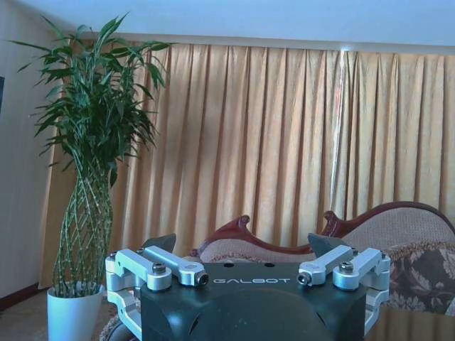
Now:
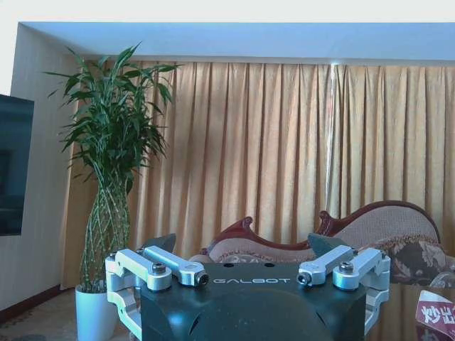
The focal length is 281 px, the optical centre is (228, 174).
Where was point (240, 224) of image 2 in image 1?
[236, 224]
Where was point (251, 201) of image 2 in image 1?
[249, 198]
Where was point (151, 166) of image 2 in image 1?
[140, 156]
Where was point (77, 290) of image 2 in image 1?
[49, 294]
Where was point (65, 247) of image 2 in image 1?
[44, 243]
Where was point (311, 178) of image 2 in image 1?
[315, 175]
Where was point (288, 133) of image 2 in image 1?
[291, 125]
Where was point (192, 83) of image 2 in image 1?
[188, 67]
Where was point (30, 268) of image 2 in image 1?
[1, 265]
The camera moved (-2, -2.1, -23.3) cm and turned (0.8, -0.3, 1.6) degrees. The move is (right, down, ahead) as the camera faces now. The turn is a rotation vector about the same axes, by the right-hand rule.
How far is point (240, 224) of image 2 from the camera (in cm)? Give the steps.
Same point in image 1: (236, 224)
Lens distortion: small
Without the rotation = (236, 224) rotated by (-0.8, 0.3, -1.6) degrees = (239, 228)
Shift in y = 228 - 224 = 4 px, too small to triangulate
Depth ≈ 209.6 cm
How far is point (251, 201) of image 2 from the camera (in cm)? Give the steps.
Same point in image 1: (249, 198)
Lens distortion: small
Without the rotation = (249, 198) rotated by (-0.8, 0.3, -1.6) degrees = (251, 201)
Shift in x = 251 - 251 = 0 px, too small to triangulate
Depth ≈ 266.0 cm
